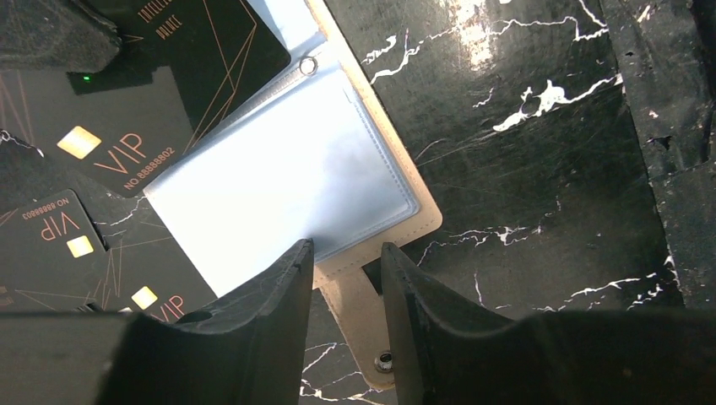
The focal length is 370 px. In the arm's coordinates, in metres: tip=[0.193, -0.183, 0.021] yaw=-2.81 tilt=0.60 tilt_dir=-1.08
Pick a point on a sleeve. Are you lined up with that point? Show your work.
Sleeve: pixel (279, 169)
Going straight down, the gripper lands at: (346, 247)
Gap right in the picture ≈ -0.027 m
Gap up in the picture ≈ 0.033 m
Picture right, in the arm's axes = (cos(yaw), sin(yaw)) = (cos(-2.81), sin(-2.81)) = (-0.946, -0.326)
Picture up, in the arm's axes = (-sin(yaw), cos(yaw)) = (0.326, -0.946)
Move = gap right × picture right + gap up × picture up = -0.027 × (-0.946, -0.326) + 0.033 × (0.326, -0.946) = (0.036, -0.022) m
New position = tip + move = (0.193, -0.183) + (0.036, -0.022) = (0.229, -0.205) m
Distance to move = √(0.036² + (-0.022)²) = 0.042 m
Lined up (within 0.02 m)? 0.042 ≥ 0.02, so no
